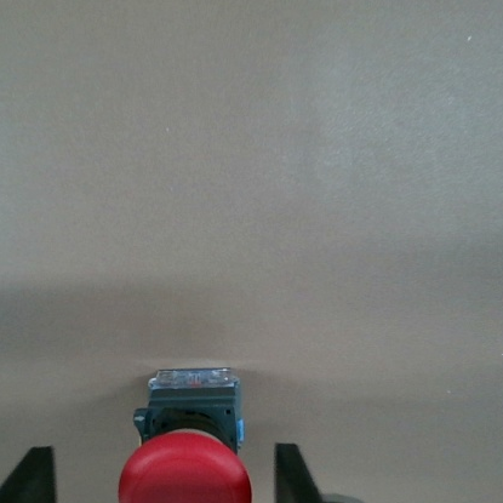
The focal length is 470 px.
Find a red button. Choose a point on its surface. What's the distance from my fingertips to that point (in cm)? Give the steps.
Where the fingertips would meet: at (165, 464), depth ≈ 16.4 cm
Red button: at (184, 486), depth ≈ 13.3 cm
Ahead = object depth − fingertip depth = 13.3 − 16.4 = -3.1 cm
Right of the fingertips ≈ 0.7 cm
Down from the fingertips ≈ -0.6 cm
Distance = √(ahead² + right² + down²) = √((-3.1)² + 0.7² + (-0.6)²) = 3.2 cm
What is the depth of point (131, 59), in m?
0.188
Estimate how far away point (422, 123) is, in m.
0.190
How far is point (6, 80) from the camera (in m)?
0.189
